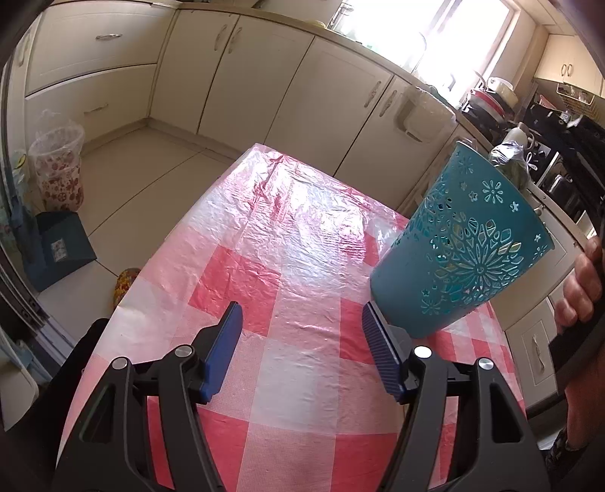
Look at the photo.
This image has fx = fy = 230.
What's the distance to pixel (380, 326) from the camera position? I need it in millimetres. Around 96 millimetres.
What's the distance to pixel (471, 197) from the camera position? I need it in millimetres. Around 125 millimetres.
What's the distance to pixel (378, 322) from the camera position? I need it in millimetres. Around 98 millimetres.
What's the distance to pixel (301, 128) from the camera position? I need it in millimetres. Around 961 millimetres.
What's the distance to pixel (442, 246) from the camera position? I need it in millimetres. Around 150 millimetres.
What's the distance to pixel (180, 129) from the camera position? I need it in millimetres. Around 1026 millimetres.
